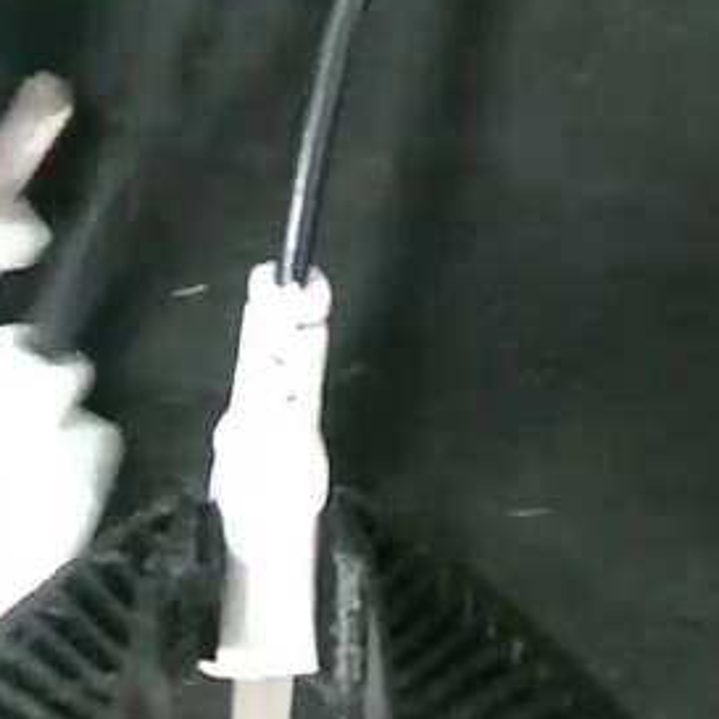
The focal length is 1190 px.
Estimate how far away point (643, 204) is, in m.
0.132
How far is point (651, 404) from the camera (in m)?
0.142
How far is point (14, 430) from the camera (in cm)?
13.5
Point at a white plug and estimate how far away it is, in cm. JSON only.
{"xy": [272, 475], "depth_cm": 12.2}
